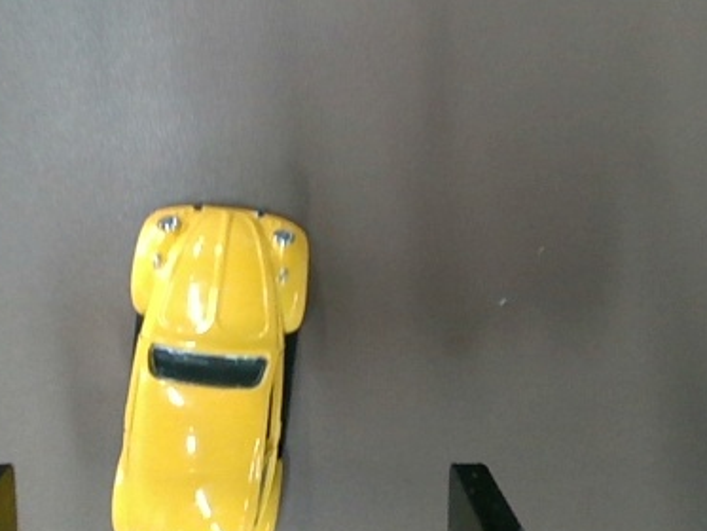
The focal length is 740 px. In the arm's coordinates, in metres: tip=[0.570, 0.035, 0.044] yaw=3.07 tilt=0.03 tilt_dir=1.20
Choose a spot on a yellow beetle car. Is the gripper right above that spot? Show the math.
Yellow beetle car: pixel (218, 272)
Going straight down, the gripper lands at: (239, 448)
Error right in the image ≈ -0.004 m
Error up in the image ≈ 0.043 m
Image right, in the arm's axes = (cos(yaw), sin(yaw)) = (cos(3.07), sin(3.07)) = (-0.997, 0.072)
Image up, in the arm's axes = (-sin(yaw), cos(yaw)) = (-0.072, -0.997)
Move = error right × image right + error up × image up = -0.004 × (-0.997, 0.072) + 0.043 × (-0.072, -0.997) = (0.001, -0.043) m
Goal = tip + move = (0.570, 0.035) + (0.001, -0.043) = (0.571, -0.008) m
Length of the move = √(0.001² + (-0.043)²) = 0.043 m
Lined up (within 0.02 m)? 0.043 ≥ 0.02, so no
